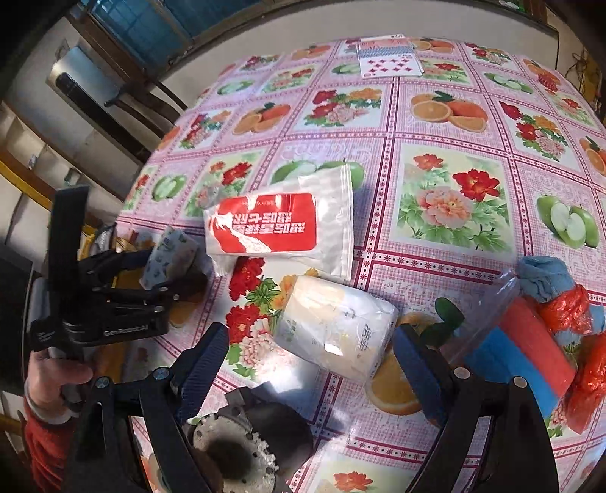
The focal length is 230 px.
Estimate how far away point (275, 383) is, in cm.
14.7
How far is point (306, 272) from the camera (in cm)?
16.9
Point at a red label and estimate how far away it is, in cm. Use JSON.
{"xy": [278, 223], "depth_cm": 15.7}
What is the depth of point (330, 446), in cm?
11.8
